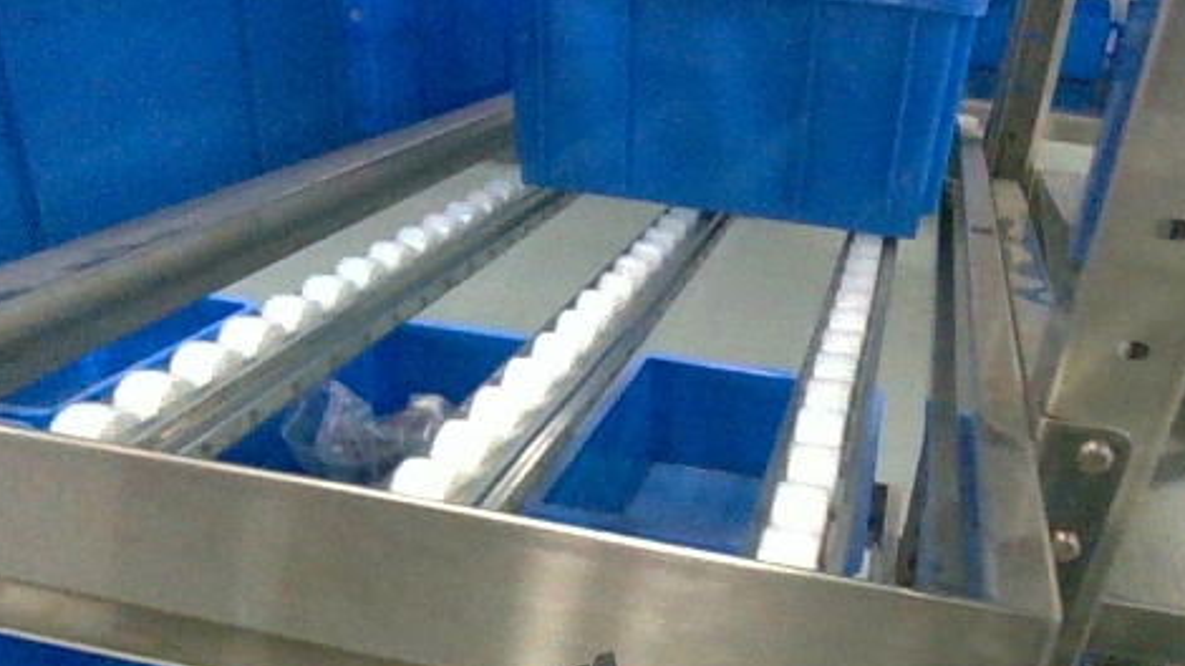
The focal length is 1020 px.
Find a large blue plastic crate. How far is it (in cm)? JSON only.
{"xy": [745, 26], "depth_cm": 69.2}
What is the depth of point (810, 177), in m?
0.738
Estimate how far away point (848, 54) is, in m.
0.687
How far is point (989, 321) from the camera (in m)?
0.543
